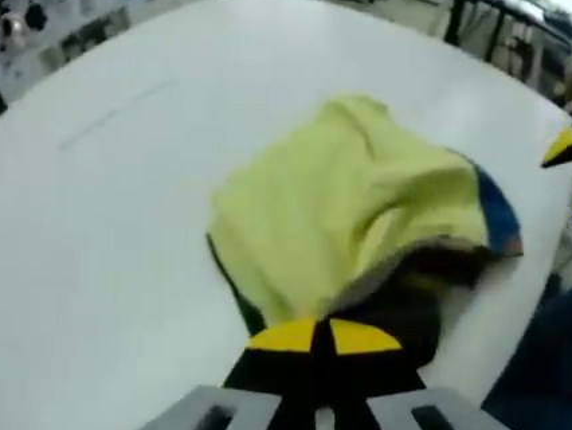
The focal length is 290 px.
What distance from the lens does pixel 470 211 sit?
216mm

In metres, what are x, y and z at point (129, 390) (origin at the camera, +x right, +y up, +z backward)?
(-0.126, -0.136, -0.167)

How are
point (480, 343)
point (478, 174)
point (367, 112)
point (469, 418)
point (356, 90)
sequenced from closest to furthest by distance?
point (469, 418)
point (480, 343)
point (478, 174)
point (367, 112)
point (356, 90)

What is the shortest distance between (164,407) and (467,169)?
31.7 cm

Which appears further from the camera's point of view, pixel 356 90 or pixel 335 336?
pixel 356 90

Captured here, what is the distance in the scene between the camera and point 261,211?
0.773ft

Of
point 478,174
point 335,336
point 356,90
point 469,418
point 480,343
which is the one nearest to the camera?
point 469,418

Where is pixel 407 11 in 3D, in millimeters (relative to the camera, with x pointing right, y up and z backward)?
(1520, 2672, -2787)

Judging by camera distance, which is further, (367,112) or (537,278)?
(367,112)

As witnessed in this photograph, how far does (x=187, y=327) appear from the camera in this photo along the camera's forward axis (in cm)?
19.7

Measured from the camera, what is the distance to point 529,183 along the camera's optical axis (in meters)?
0.241

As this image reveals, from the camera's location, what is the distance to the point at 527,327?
0.161 m

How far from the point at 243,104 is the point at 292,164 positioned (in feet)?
0.498

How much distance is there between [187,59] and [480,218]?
1.763 ft

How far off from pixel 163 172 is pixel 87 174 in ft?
0.424

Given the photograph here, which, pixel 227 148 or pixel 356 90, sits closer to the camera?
pixel 227 148

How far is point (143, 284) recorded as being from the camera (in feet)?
0.718

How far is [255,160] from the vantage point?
0.272m

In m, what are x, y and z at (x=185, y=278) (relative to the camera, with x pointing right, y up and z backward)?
(-0.082, -0.052, -0.220)

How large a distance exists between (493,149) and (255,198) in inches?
11.26

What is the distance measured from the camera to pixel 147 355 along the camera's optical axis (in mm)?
184

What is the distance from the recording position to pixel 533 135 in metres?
0.288

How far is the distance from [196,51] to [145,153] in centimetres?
30.4
